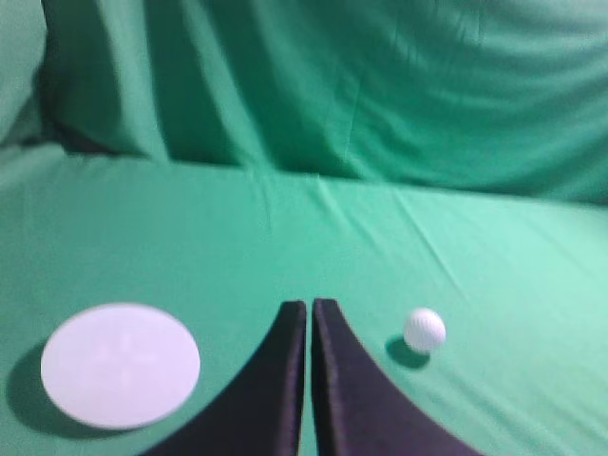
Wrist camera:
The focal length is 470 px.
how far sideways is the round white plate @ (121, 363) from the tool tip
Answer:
14.9 cm left to line up with the round white plate.
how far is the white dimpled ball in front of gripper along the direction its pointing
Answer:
About 27.0 cm.
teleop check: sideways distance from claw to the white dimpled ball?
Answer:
Roughly 10.9 cm right.
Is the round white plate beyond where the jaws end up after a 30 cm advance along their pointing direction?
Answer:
no
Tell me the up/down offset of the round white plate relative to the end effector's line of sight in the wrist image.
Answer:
Move 17.5 cm down.
